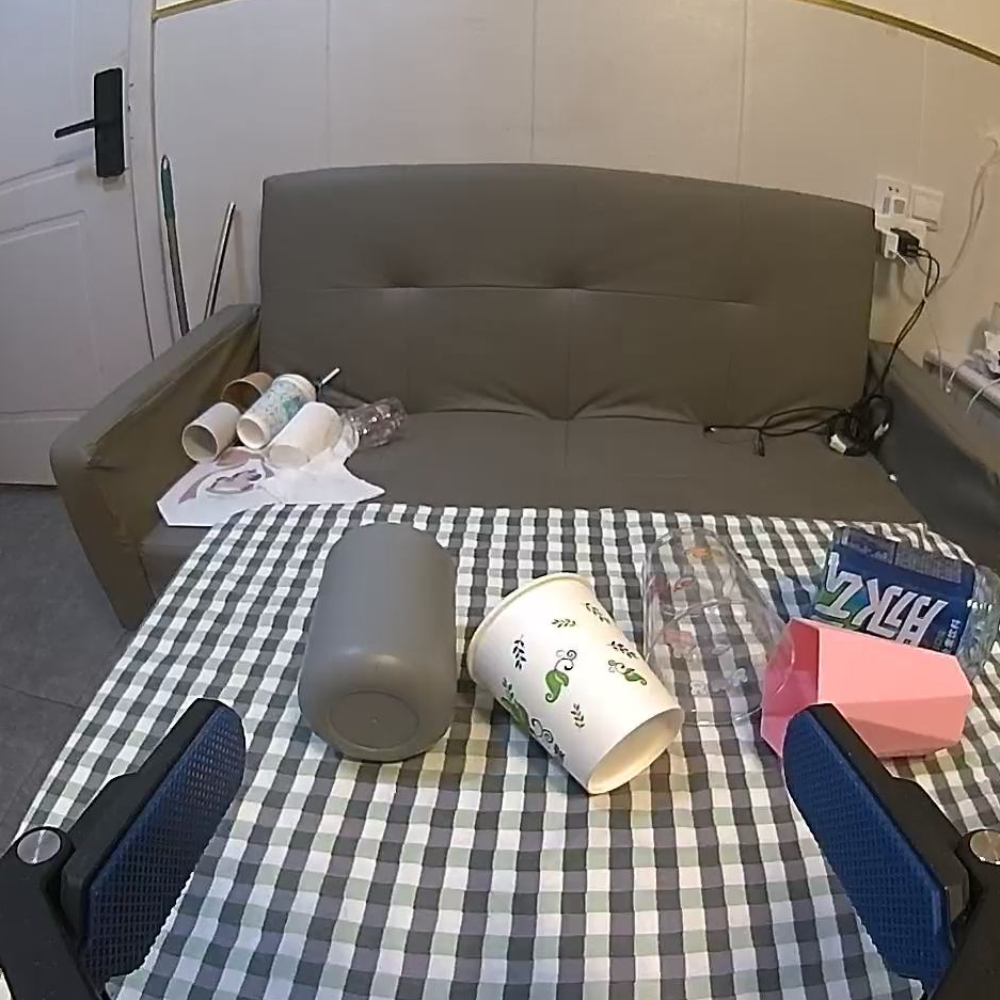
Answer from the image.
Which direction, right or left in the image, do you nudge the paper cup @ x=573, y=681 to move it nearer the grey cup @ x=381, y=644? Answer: Left
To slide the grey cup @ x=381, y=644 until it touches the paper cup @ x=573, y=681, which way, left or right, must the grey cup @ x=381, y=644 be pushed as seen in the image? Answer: Right
